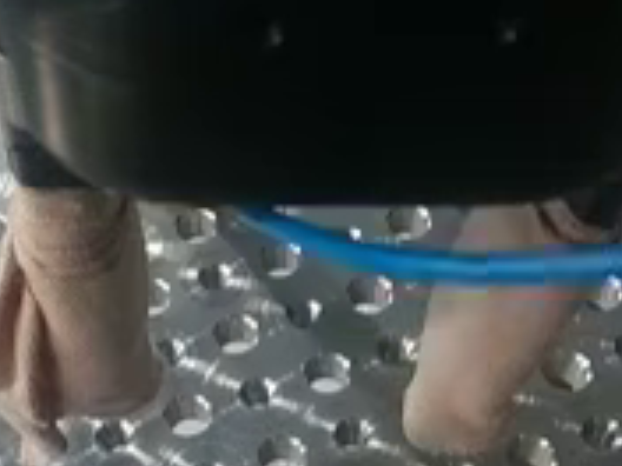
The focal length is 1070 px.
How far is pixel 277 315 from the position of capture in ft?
0.699

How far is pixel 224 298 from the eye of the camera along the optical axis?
0.215 metres

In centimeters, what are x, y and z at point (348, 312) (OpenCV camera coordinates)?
(0.7, 1.6, 21.3)

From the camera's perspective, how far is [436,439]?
0.188m

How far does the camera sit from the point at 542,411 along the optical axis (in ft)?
0.659

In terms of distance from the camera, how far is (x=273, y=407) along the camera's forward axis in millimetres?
201

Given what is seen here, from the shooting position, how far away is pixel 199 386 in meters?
0.203

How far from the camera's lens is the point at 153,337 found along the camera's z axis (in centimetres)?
21.0

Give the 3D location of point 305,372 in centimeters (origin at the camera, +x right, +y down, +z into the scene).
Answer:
(-0.1, 2.7, 20.6)

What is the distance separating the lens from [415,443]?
19.4 centimetres
